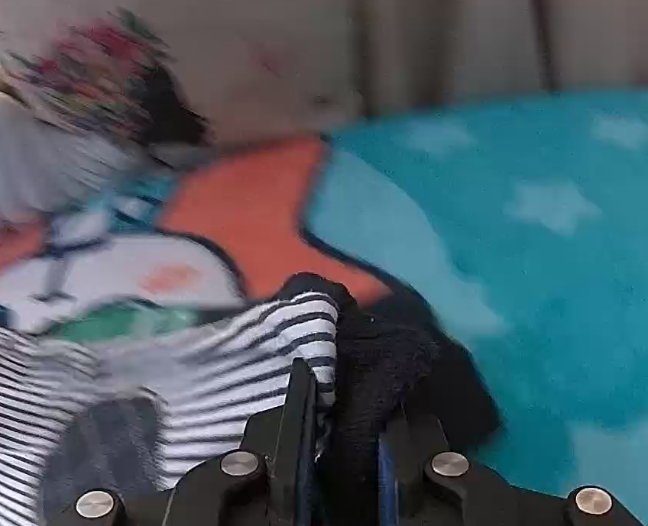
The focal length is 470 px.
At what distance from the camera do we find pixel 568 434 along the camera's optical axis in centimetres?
16.2

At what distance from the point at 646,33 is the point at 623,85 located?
62 millimetres

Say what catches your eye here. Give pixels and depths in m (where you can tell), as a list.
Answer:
- navy cuff (383, 366): 0.107 m
- striped leg (40, 397)

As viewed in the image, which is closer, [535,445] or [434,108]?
[535,445]

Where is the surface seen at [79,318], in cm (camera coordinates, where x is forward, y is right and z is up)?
(30.6, -17.7, -4.1)

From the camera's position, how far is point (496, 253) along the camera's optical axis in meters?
0.250

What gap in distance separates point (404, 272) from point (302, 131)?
0.191 meters

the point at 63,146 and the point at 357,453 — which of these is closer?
the point at 357,453

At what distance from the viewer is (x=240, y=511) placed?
0.230ft

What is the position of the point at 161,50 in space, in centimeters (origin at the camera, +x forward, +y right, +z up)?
(29.6, -11.7, 15.1)

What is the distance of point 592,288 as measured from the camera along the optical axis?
0.211 m

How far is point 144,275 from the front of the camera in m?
0.319

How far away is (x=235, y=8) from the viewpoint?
0.281 meters

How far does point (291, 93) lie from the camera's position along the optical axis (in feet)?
1.172

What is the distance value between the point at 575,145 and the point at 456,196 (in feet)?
0.352

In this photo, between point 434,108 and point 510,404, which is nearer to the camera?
point 510,404

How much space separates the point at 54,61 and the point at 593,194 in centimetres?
40.6

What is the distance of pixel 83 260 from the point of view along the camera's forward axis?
1.179 feet
